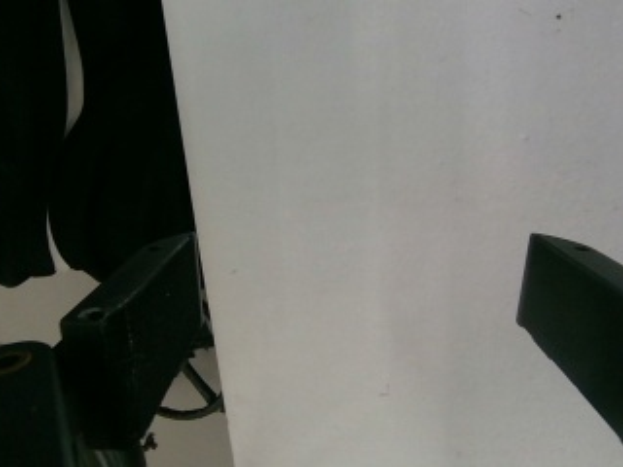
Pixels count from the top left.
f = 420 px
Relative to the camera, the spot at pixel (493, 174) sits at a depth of 19.8 centimetres.
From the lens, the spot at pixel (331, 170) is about 21.5 centimetres away.
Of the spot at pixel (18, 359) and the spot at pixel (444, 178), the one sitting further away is the spot at pixel (444, 178).
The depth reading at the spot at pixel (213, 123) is 22.4 centimetres.
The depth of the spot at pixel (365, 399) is 23.9 centimetres.
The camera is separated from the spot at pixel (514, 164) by 19.5 centimetres.
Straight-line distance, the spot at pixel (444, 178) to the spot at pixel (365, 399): 13.1 centimetres.
